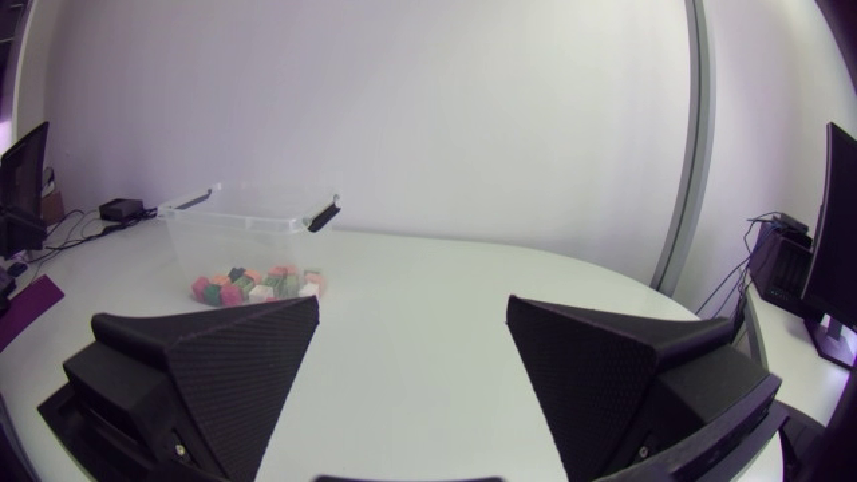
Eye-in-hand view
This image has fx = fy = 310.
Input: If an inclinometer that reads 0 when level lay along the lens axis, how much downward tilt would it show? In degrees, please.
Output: 23
